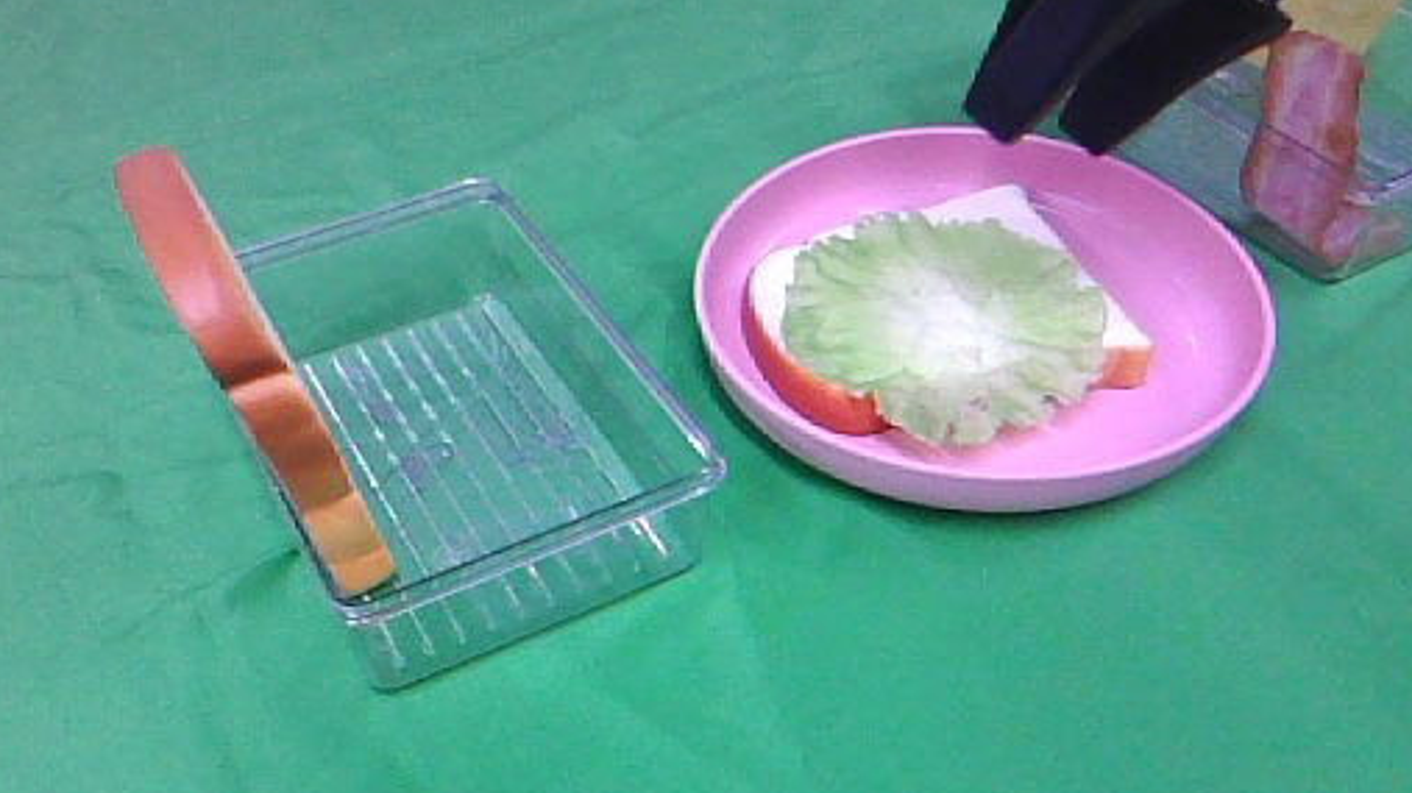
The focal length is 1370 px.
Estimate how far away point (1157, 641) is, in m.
0.445
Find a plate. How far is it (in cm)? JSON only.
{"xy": [1162, 257], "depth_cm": 54.9}
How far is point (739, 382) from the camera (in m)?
0.493
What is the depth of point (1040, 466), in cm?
49.1
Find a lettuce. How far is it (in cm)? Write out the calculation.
Location: (959, 321)
Edge pixels: (786, 319), (1100, 342)
Apparent size = √((1100 − 786)² + (342 − 319)²) = 315 px
Real size ≈ 11.3 cm
Distance from the camera = focal length × real size ÷ apparent size = 1370 × 11.3 ÷ 315 = 49.1 cm
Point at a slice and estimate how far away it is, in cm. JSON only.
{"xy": [822, 399], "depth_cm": 49.2}
